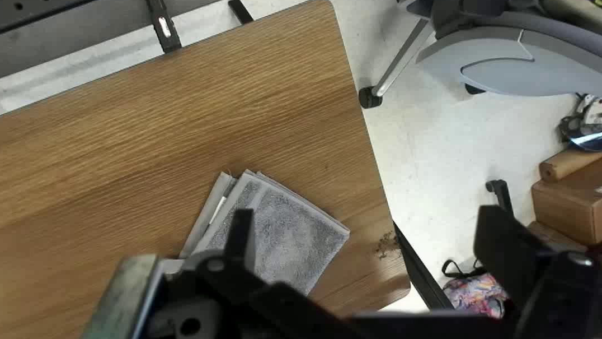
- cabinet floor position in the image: Not in frame
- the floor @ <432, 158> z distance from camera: 55.1 in
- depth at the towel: 20.3 in
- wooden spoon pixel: Wooden spoon not found
